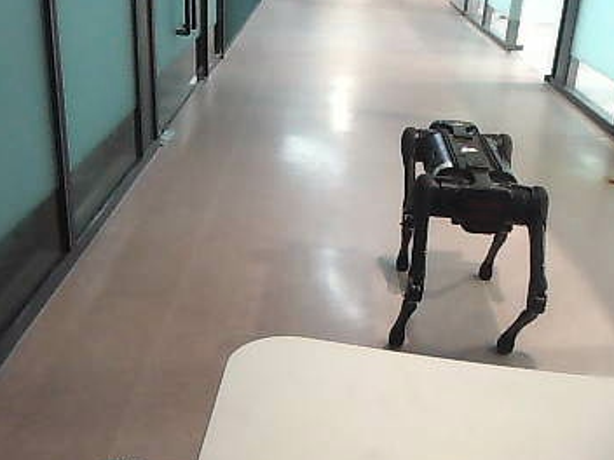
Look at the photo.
less depth (the spot at (2, 269) vs the spot at (410, 35)): The spot at (2, 269).
less depth (the spot at (196, 324) vs the spot at (114, 53)): The spot at (196, 324).
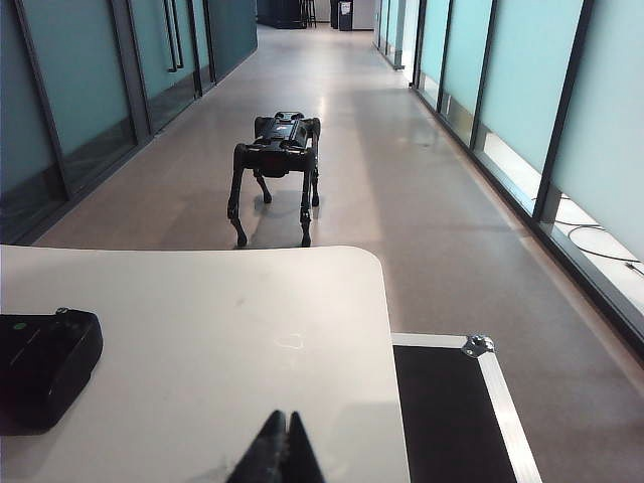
less depth (the robot dog at (275, 169) vs the remote control at (44, 364)): The remote control.
less depth (the spot at (303, 202) vs the spot at (6, 424)): The spot at (6, 424).
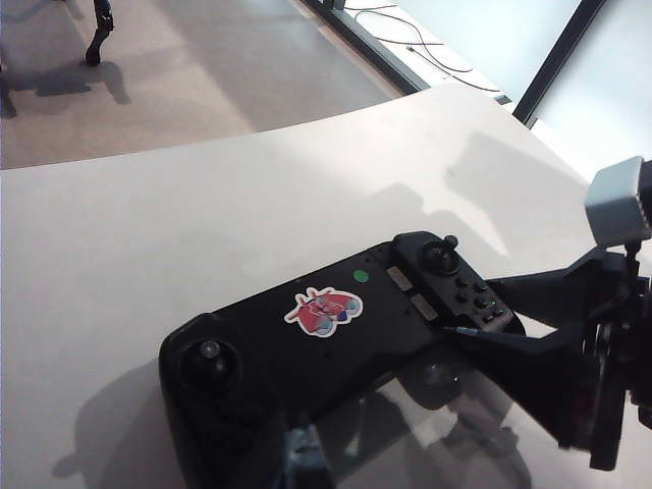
less depth (the grey knob at (209, 351) vs the thin black leg at (100, 32)): The grey knob.
less depth (the red sticker at (324, 310) vs the spot at (272, 250)): The red sticker at (324, 310).
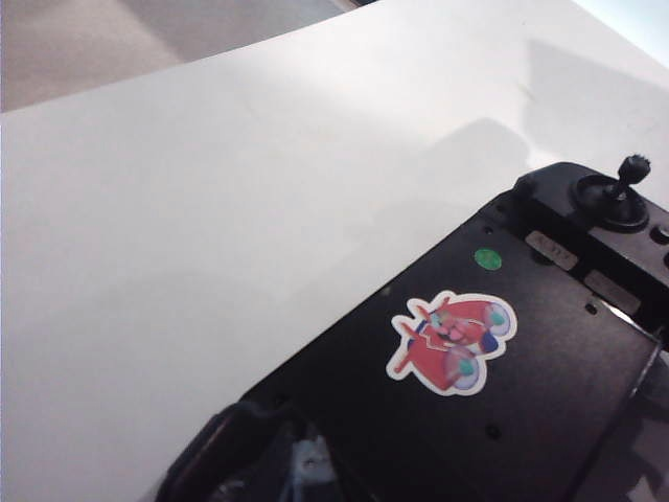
less depth (the spot at (457, 206) vs the spot at (85, 304)): The spot at (85, 304).
less depth (the spot at (557, 283) vs the red cartoon sticker at (452, 341)): The red cartoon sticker at (452, 341).
